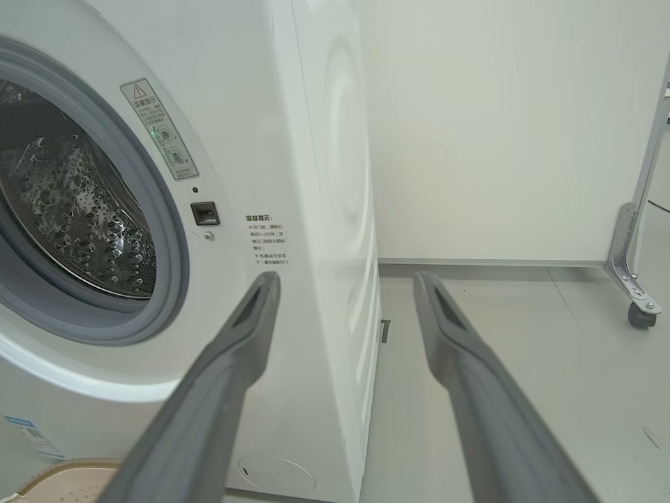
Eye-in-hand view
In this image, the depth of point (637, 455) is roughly 19.4 inches.
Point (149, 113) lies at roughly 9.9 inches from the camera.
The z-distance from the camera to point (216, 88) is 8.6 inches.
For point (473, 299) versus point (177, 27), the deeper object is point (473, 299).
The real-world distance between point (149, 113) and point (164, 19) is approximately 2.8 inches.
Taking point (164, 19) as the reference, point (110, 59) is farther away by 1.2 inches.
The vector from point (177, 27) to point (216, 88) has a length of 1.6 inches.
